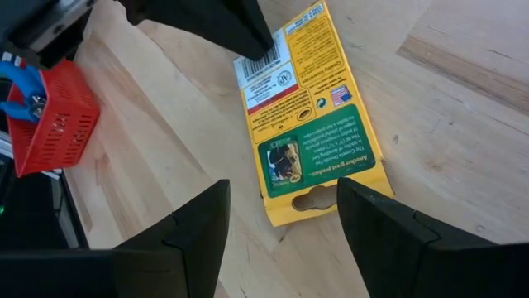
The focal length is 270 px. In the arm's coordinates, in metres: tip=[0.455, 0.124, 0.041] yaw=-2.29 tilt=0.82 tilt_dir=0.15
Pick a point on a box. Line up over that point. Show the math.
Box: pixel (315, 145)
Where the gripper would land: (327, 191)
Offset right in the picture ≈ -0.006 m
Offset up in the picture ≈ 0.024 m
Picture right, in the arm's axes = (cos(yaw), sin(yaw)) = (cos(-2.29), sin(-2.29)) = (-0.659, -0.752)
Picture up, in the arm's axes = (-sin(yaw), cos(yaw)) = (0.752, -0.659)
Move = offset right × picture right + offset up × picture up = -0.006 × (-0.659, -0.752) + 0.024 × (0.752, -0.659) = (0.022, -0.011) m
Goal = tip + move = (0.455, 0.124) + (0.022, -0.011) = (0.477, 0.113) m
Distance to move = √(0.022² + (-0.011)²) = 0.025 m
Already lined up (within 0.02 m)? 0.025 ≥ 0.02, so no
